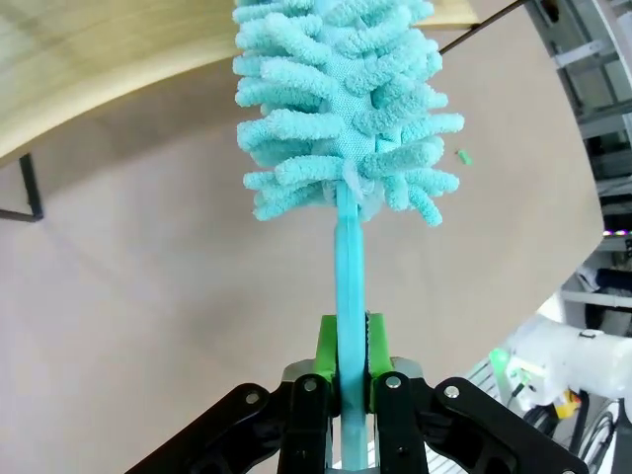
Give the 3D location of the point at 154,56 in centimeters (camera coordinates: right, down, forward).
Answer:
(-8.6, -9.9, 15.9)

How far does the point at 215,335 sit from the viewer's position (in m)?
0.33

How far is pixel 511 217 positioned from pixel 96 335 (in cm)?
52.0

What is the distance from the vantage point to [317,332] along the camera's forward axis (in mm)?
358

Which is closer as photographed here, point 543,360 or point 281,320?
point 281,320

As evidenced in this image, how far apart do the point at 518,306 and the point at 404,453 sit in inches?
18.48

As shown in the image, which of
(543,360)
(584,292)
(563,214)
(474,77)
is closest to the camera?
(474,77)

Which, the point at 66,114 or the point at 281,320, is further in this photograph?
the point at 281,320

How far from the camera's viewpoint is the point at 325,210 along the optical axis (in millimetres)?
361

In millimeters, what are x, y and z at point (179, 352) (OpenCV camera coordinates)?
(-131, 104, 314)

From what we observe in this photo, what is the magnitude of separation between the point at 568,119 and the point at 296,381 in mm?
669

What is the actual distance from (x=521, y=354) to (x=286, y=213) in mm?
554

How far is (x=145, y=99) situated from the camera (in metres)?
0.30

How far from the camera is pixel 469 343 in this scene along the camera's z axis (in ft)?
1.39

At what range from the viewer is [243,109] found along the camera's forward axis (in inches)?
13.36

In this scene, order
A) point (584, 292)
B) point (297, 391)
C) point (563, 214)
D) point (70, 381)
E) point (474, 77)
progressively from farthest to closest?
1. point (584, 292)
2. point (563, 214)
3. point (474, 77)
4. point (70, 381)
5. point (297, 391)

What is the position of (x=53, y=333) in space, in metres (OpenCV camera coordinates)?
(-0.254, 0.087, 0.272)

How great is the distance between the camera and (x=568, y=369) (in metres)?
0.50

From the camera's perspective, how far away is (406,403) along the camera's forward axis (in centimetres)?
9.0

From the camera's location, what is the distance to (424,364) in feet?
1.32

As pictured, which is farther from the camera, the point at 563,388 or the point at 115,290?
the point at 563,388

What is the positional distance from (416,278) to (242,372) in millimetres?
215

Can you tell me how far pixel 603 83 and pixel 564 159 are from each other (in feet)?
7.74
